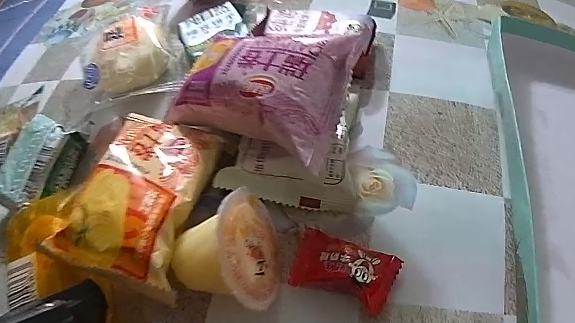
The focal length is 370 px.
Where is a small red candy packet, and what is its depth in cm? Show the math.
Location: (330, 263)
Opposite edges: (296, 256), (390, 288)
Size in pixels = sqrt((390 - 296)^2 + (288 - 256)^2) = 99 px
Actual size: about 4.2 cm
Depth = focal length * actual size / size in pixels = 370 * 4.2 / 99 = 15.7 cm
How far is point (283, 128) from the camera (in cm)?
13.5
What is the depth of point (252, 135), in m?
0.155
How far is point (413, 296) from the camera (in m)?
0.157
